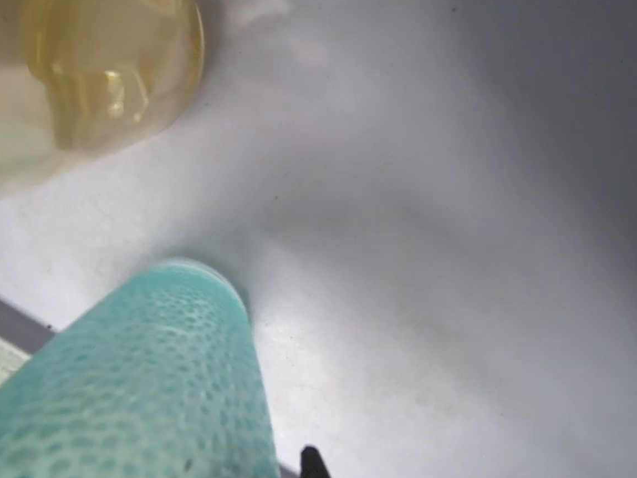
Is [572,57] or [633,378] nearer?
[572,57]

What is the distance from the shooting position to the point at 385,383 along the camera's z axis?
0.164 meters

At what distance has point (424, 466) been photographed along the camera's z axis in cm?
17.8

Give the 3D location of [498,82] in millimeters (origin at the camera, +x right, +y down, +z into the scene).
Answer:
(61, -50, 139)

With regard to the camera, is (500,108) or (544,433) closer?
(500,108)

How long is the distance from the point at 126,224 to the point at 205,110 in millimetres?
49

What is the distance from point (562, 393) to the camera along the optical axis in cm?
17.7

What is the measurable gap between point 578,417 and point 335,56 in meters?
0.182

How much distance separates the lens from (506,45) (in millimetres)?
137

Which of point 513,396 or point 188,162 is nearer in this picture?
point 188,162

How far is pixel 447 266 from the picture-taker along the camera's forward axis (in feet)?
0.506

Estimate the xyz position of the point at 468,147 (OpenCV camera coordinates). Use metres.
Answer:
(0.053, -0.030, 0.143)

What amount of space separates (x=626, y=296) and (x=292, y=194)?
14.3 cm

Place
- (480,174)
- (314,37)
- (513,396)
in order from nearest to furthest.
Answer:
(314,37), (480,174), (513,396)

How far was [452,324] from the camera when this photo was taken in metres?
0.161

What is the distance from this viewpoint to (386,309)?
0.155m

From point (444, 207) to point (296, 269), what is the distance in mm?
60

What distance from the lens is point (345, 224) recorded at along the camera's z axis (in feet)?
0.470

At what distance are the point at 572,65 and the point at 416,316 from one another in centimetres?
9.8

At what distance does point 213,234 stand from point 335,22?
0.079m

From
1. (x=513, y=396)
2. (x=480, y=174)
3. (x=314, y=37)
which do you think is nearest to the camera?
(x=314, y=37)

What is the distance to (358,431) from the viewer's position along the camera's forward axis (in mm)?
168

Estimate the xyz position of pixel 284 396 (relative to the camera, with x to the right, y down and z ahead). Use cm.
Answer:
(-1.6, 6.4, 15.9)
